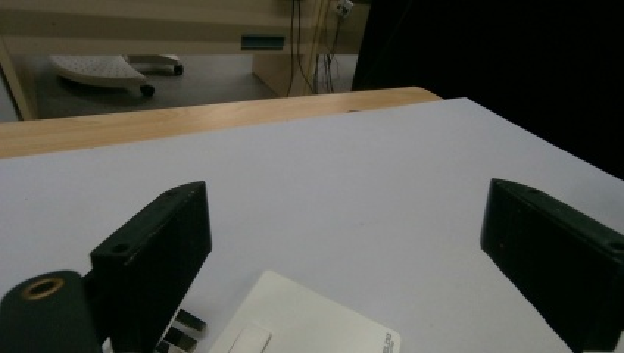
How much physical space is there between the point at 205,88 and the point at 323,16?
0.74 meters

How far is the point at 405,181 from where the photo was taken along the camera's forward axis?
33.5 cm

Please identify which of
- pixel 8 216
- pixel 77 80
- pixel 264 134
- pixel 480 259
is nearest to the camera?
pixel 8 216

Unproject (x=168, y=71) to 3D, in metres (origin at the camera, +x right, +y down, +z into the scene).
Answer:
(-0.829, -0.609, 1.832)

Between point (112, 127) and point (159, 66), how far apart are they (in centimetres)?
172.9

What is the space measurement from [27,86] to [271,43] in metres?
0.95

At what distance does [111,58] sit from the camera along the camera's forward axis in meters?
1.56

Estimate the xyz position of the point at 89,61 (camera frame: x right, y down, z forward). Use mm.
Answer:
(-1062, -551, 1505)

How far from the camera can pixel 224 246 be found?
22.4 centimetres

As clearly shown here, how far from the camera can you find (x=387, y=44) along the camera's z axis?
122.2 cm

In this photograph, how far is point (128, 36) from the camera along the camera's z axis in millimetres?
1138

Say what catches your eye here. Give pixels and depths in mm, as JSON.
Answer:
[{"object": "block", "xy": [309, 324], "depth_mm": 165}]

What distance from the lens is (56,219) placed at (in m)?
0.21

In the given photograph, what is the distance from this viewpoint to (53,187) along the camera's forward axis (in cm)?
23.4

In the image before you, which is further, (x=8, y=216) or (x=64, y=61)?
(x=64, y=61)

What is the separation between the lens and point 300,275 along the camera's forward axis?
0.712 ft

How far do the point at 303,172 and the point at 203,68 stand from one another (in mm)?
1923

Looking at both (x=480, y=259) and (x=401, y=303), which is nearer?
(x=401, y=303)
